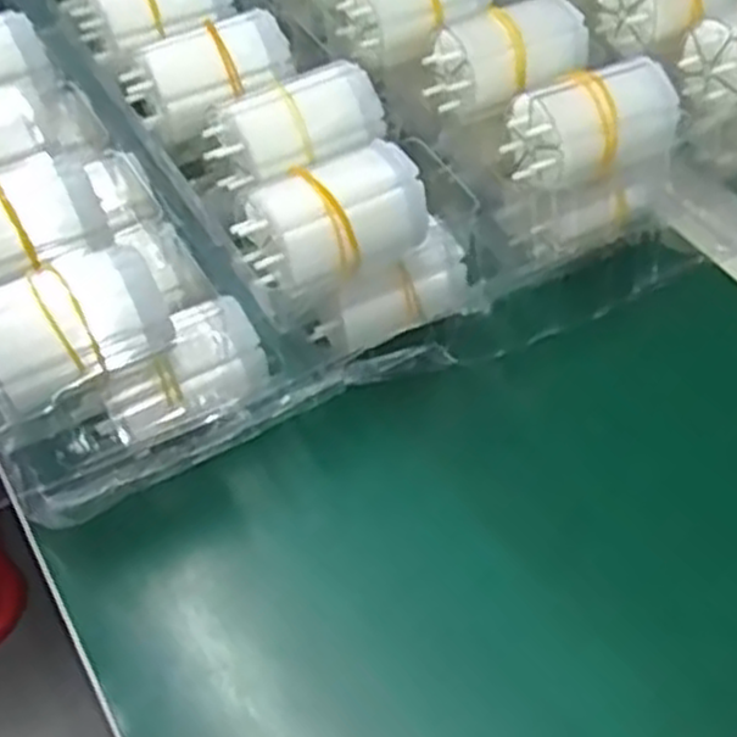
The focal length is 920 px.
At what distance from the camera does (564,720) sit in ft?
0.88

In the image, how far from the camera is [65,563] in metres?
0.31

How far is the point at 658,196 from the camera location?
0.38 m

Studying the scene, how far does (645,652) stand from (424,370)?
0.421 ft

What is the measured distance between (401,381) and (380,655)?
4.19 inches

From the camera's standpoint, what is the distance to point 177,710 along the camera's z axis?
0.27m

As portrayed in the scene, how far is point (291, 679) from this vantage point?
276 mm

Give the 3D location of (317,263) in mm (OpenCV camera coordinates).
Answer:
(-17, -34, 306)

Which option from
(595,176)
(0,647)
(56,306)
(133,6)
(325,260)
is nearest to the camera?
(56,306)

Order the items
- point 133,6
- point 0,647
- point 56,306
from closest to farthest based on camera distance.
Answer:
point 56,306
point 133,6
point 0,647

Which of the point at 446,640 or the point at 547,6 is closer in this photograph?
the point at 446,640

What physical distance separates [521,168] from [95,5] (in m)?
0.18

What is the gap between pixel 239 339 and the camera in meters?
0.32

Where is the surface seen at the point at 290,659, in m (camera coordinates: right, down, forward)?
(-0.024, 0.091, 0.279)

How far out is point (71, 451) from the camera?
0.971 feet

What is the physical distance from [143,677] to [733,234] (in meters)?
0.30

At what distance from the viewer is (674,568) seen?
0.30 m

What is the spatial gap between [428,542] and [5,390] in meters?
0.14

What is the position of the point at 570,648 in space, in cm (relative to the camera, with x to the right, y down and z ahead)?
(6.4, 8.9, 28.2)

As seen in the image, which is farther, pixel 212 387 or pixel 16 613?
pixel 16 613

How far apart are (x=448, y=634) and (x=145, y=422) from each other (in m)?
0.12

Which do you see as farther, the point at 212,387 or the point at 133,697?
the point at 212,387

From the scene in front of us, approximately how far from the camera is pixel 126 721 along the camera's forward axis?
0.27m
